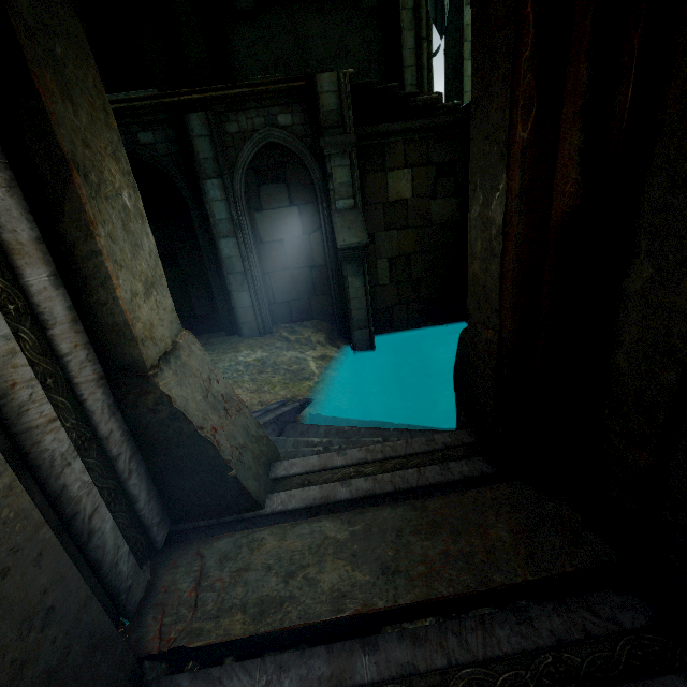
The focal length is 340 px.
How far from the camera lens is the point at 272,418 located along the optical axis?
553 cm

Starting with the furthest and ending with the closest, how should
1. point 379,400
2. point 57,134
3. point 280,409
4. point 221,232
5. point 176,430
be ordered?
point 221,232, point 379,400, point 280,409, point 176,430, point 57,134

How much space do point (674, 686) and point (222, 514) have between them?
2.33 metres

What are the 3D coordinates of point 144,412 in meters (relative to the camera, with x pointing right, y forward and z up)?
(-1.15, 1.98, -0.40)

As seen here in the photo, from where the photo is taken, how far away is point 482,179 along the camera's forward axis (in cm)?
212

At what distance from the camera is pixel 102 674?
1.38 meters

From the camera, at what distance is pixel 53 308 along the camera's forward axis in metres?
1.59

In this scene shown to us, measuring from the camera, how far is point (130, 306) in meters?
1.83

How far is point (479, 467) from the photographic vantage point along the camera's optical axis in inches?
96.4

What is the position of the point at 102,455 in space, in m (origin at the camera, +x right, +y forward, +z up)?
(-1.28, 1.83, -0.60)

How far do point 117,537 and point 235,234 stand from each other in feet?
23.9

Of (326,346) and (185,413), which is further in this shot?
(326,346)

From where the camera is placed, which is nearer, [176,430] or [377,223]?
[176,430]

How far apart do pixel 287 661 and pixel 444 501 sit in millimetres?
1197

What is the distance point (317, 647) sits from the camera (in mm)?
1589

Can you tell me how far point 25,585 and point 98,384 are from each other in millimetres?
935

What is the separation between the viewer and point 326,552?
1999mm

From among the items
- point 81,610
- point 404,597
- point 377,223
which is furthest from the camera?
point 377,223

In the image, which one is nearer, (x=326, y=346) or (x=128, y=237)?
(x=128, y=237)

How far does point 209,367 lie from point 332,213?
620cm

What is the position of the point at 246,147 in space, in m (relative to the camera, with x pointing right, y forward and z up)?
(-2.12, 7.48, 4.27)

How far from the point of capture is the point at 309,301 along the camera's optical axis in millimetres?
9453

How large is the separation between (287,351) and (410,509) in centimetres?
660
